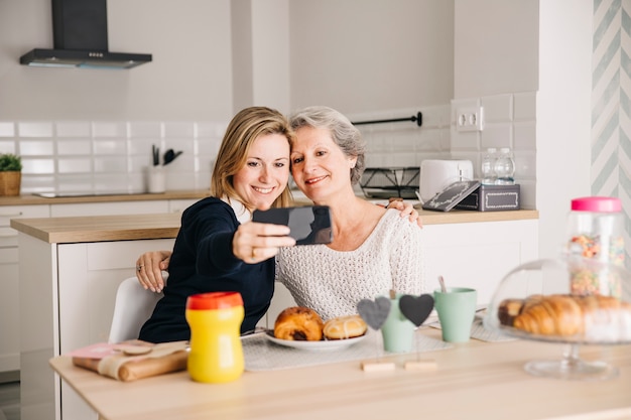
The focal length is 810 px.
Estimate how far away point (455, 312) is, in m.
1.61
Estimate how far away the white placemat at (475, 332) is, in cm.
168.7
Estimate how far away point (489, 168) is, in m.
3.41
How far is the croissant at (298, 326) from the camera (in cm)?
158.7
